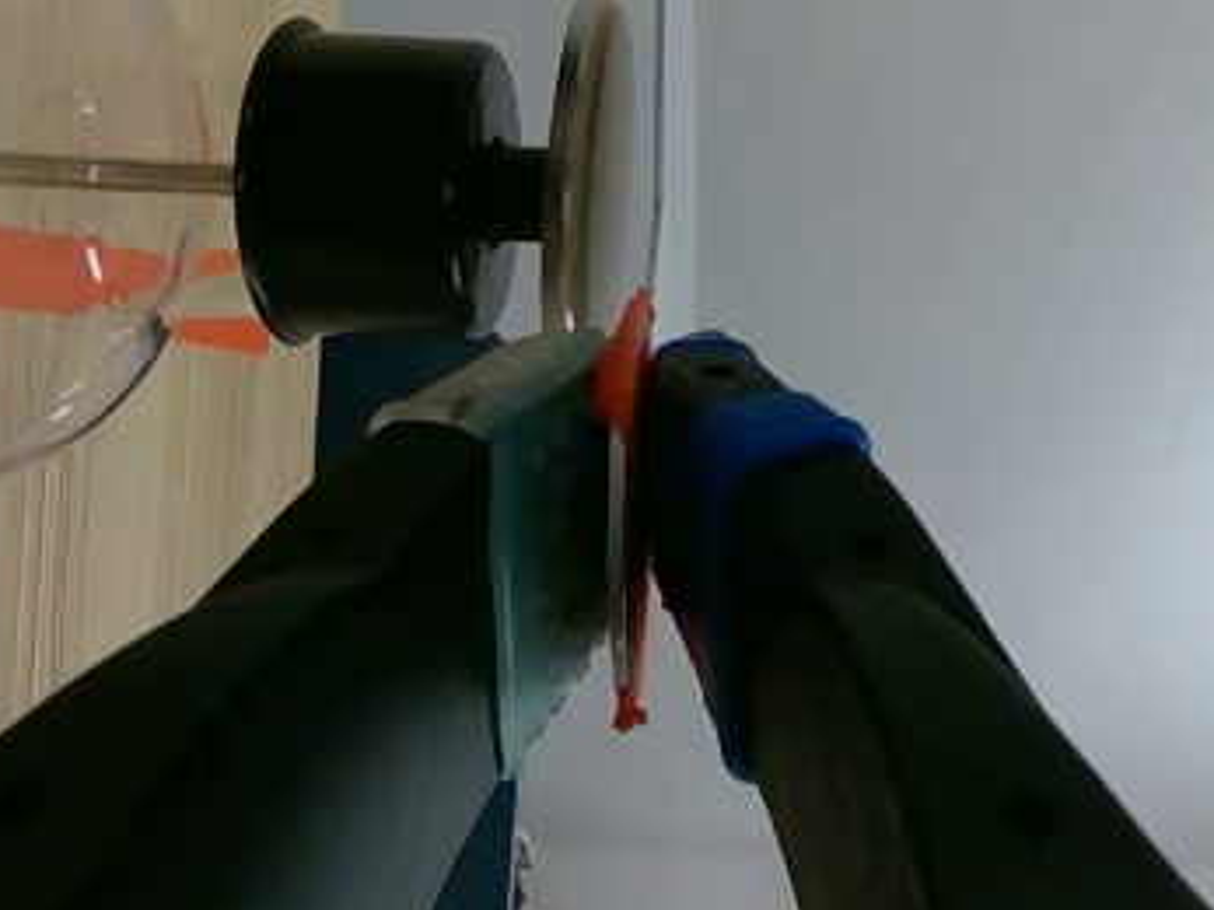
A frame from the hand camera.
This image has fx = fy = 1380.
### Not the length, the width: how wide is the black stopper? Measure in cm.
roughly 3 centimetres

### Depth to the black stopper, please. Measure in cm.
roughly 15 centimetres

